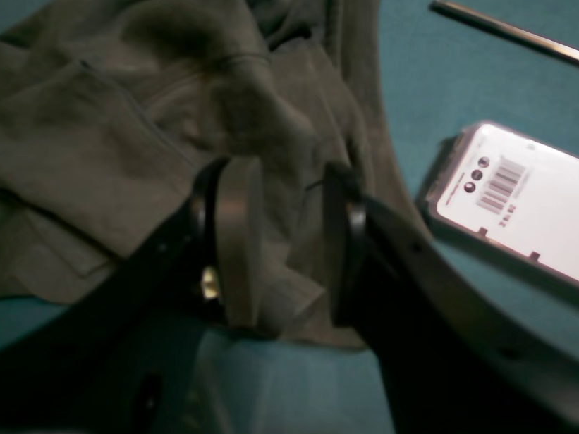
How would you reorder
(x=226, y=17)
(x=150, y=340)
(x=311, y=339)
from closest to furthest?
(x=150, y=340) → (x=226, y=17) → (x=311, y=339)

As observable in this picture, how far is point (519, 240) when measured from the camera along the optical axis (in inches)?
6.66

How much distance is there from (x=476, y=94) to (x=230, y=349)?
182 millimetres

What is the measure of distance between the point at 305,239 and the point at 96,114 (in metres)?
0.124

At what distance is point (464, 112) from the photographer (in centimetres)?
18.2

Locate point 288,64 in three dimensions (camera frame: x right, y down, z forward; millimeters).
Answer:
(0, -73, 184)

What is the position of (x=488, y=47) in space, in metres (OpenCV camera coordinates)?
(0.093, -0.079, 0.178)

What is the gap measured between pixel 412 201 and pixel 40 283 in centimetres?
21.0

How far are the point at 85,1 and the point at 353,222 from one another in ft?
0.635

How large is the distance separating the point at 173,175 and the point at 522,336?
0.544 ft

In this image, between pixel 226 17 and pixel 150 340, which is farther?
pixel 226 17

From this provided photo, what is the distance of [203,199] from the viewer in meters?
0.088

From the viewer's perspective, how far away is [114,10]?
0.629 feet

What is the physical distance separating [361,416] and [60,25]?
259 millimetres

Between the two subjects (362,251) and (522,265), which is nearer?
(362,251)

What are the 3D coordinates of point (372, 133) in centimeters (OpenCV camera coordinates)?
(4.0, -4.0, 18.5)

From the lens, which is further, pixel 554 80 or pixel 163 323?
pixel 554 80

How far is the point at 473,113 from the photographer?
0.182 m

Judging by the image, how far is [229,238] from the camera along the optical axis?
8.4cm

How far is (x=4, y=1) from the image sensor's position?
232 mm

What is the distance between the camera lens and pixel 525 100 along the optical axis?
17.7 cm

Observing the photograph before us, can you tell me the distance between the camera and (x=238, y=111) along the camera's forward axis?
0.179m

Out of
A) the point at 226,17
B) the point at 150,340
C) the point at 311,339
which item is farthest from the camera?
the point at 311,339
